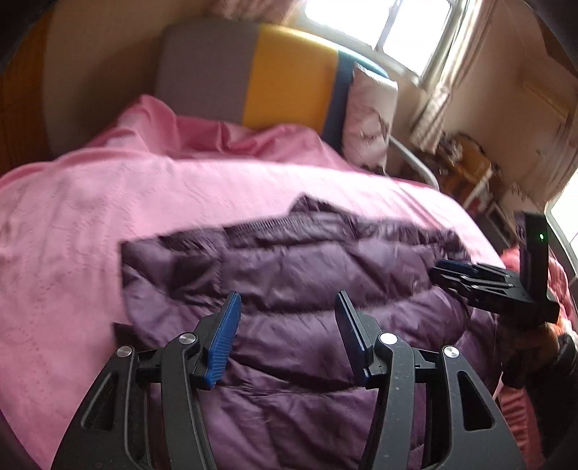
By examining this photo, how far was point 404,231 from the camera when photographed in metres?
0.27

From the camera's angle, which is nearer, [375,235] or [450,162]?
[375,235]

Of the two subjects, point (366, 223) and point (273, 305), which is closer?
point (273, 305)

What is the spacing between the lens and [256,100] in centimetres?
76.5

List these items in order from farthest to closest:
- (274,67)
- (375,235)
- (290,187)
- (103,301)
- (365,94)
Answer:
(365,94)
(274,67)
(290,187)
(375,235)
(103,301)

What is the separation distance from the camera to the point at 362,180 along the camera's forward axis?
18.52 inches

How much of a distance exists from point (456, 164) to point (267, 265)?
218.2cm

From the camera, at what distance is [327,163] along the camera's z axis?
820 millimetres

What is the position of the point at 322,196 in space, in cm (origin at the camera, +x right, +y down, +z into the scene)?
(5.7, -7.6, 36.7)

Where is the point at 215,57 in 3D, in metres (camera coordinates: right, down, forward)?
(-0.274, -0.688, 0.592)

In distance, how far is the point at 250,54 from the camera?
24.79 inches

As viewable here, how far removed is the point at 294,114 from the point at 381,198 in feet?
2.13

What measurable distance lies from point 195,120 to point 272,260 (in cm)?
76.5

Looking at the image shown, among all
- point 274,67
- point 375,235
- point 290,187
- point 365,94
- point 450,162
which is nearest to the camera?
point 375,235

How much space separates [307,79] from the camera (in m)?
0.78

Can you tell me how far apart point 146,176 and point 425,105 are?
6.402ft

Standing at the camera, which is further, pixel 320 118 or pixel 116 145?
pixel 320 118

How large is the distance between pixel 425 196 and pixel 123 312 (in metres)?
0.71

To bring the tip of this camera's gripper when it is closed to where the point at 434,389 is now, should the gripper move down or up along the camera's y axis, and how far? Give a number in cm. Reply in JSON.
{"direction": "down", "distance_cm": 1.9}

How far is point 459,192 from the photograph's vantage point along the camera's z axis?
5.881 feet

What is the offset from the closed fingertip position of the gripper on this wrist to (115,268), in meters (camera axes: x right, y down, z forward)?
(-0.172, -0.007, 0.042)

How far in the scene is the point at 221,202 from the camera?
278 millimetres

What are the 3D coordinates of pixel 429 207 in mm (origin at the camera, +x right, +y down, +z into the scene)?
(381, -92, 513)

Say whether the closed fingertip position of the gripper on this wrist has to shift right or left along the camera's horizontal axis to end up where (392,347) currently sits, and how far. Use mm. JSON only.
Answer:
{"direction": "right", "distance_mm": 37}

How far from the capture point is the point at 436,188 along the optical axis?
0.87m

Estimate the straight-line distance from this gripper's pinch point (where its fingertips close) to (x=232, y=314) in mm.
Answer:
41

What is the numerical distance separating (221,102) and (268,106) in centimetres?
19.4
